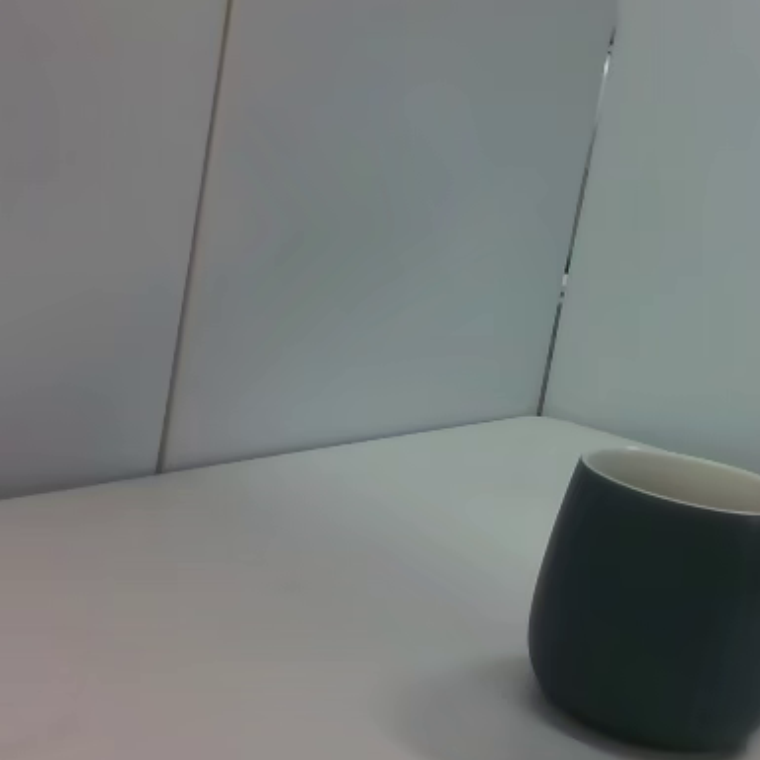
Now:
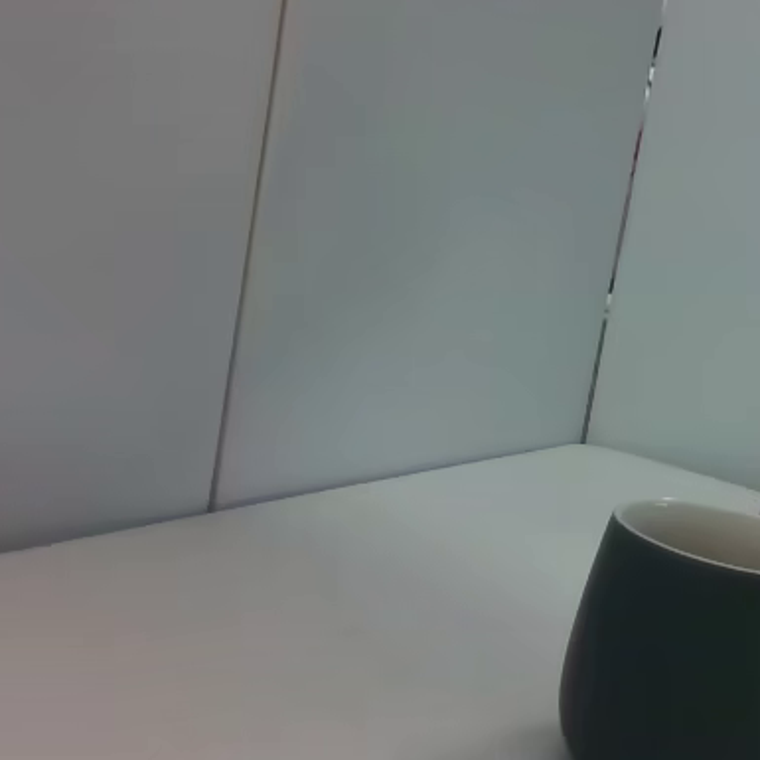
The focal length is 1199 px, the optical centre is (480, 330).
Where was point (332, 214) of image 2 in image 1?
[284, 179]
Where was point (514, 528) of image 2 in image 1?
[462, 494]
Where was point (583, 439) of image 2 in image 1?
[539, 411]
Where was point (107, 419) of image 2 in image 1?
[53, 377]
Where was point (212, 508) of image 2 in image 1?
[160, 470]
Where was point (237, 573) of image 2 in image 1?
[182, 531]
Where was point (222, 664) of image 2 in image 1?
[160, 614]
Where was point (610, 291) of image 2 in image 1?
[566, 271]
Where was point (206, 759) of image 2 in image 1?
[139, 700]
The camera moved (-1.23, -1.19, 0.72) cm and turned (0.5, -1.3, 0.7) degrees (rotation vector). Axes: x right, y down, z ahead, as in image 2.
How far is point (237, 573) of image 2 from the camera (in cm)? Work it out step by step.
In image 1: (182, 531)
Lens distortion: small
Corrected for the turn = (182, 531) rotated by (-0.5, 1.3, -0.7) degrees = (213, 544)
Parallax in y = 544 - 573 = -29 px
Pixels from centre = 544 - 330 = 214 px
Depth = (focal length * move down - pixels from centre * move ahead) / parallax = (1199 * (-1.19) - 214 * 0.72) / (-29) = (-1426.81 - 154.08) / (-29) = -1580.89 / (-29) = 54.5 cm
